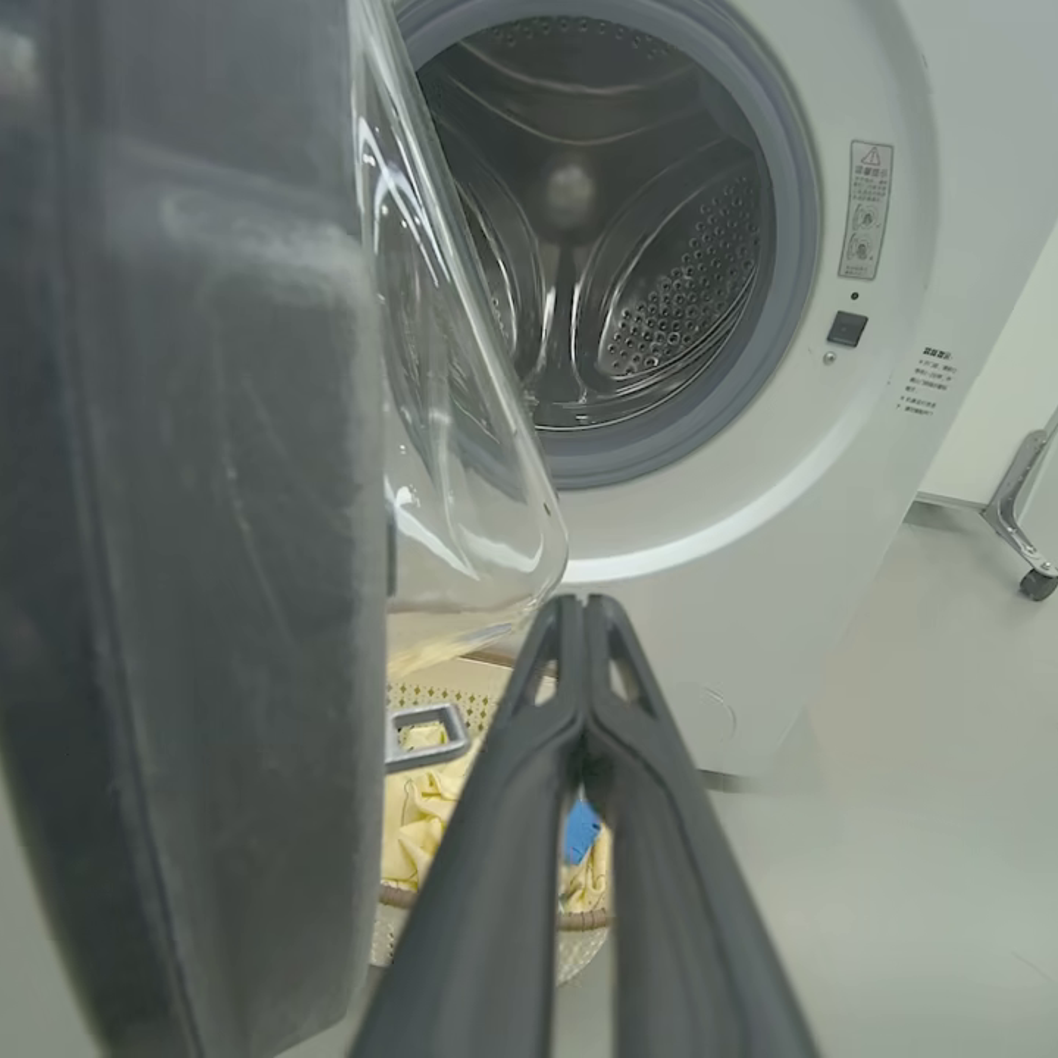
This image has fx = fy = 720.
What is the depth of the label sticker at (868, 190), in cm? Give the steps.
Real size ≈ 7.9 cm
Opposite edges: (860, 278), (873, 143)
Apparent size = √((873 − 860)² + (278 − 143)²) = 136 px
Depth = focal length × real size / apparent size = 720 × 7.9 / 136 = 41.8 cm
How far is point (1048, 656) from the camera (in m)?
1.066
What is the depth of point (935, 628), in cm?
106.4
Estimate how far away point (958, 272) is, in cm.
45.2
